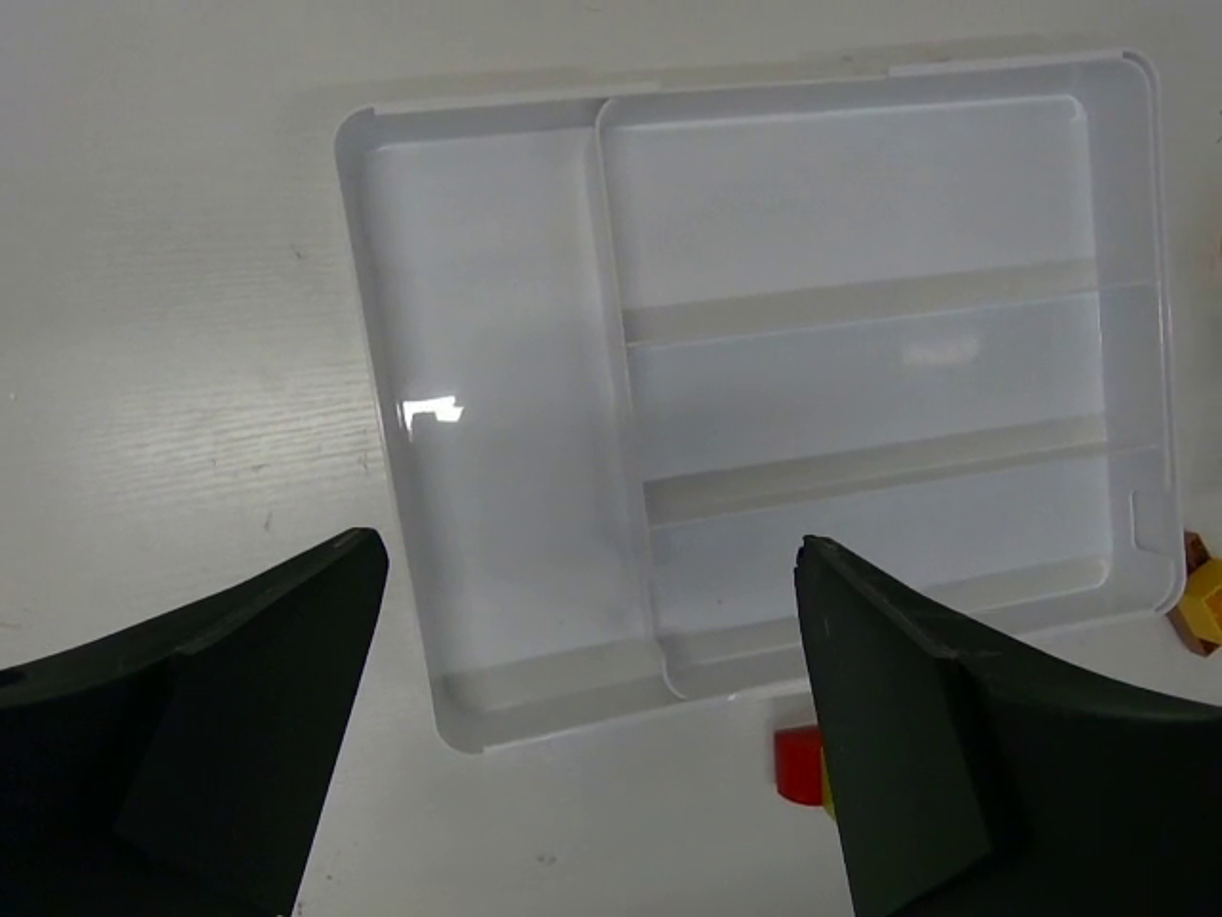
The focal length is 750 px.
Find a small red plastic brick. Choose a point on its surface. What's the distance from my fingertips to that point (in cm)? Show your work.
Where the fingertips would meet: pixel (580, 549), depth ≈ 14.9 cm
Small red plastic brick: pixel (799, 746), depth ≈ 37.3 cm
Ahead = object depth - fingertip depth = 37.3 - 14.9 = 22.4 cm
Right of the fingertips ≈ 10.0 cm
Down from the fingertips ≈ 12.3 cm
Straight-line distance = √(ahead² + right² + down²) = √(22.4² + 10.0² + 12.3²) = 27.4 cm
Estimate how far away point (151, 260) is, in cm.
31.9
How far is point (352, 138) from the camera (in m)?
0.307
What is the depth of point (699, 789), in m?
0.381
